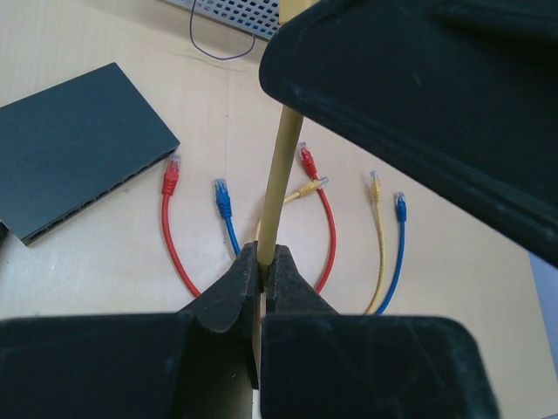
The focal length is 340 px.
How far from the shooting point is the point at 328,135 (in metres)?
0.471

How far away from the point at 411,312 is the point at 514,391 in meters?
0.239

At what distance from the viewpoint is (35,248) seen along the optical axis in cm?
27.8

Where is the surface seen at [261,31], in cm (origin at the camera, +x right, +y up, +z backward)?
(-2.5, 23.3, -43.2)

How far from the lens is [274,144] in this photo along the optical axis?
0.422 meters

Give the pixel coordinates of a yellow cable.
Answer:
(281,175)

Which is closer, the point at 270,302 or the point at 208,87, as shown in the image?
the point at 270,302

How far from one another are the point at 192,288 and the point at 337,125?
29.3 centimetres

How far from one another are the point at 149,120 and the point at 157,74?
0.248 ft

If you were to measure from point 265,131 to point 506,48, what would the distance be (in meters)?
0.383

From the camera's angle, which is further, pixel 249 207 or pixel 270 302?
pixel 249 207

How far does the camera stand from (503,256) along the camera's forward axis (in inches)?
23.56

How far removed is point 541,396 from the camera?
54.9cm

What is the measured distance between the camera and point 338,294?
41.3cm

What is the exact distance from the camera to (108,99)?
1.029 feet

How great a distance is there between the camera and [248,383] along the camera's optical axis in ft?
0.232

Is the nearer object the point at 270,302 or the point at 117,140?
the point at 270,302

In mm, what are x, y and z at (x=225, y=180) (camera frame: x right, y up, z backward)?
(-61, 37, -374)
